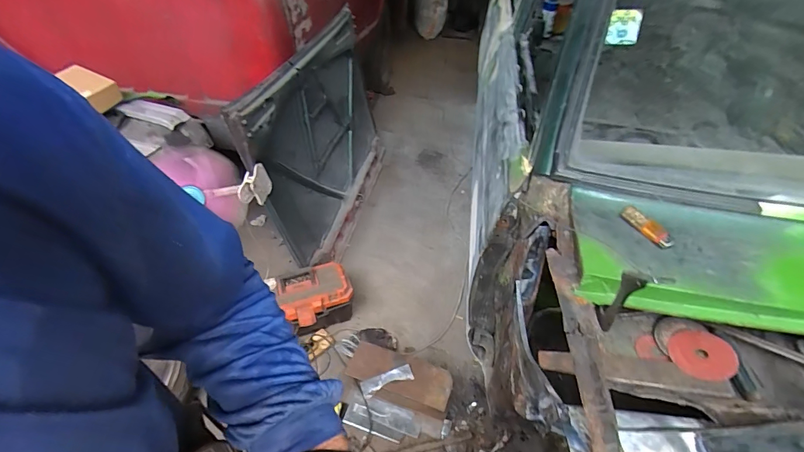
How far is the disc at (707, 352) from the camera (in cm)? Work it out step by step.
Opposite edges: (668, 338), (737, 373)
Actual size ≈ 11.2 cm
Size in pixels = sqrt((737 - 668)^2 + (373 - 338)^2) = 77 px
Focal length ≈ 390 px
Depth = focal length * actual size / size in pixels = 390 * 11.2 / 77 = 56.7 cm
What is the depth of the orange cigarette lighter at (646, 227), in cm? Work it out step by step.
Opposite edges: (623, 208), (672, 246)
Actual size ≈ 8.9 cm
Size in pixels = sqrt((672 - 623)^2 + (246 - 208)^2) = 62 px
Depth = focal length * actual size / size in pixels = 390 * 8.9 / 62 = 56.0 cm
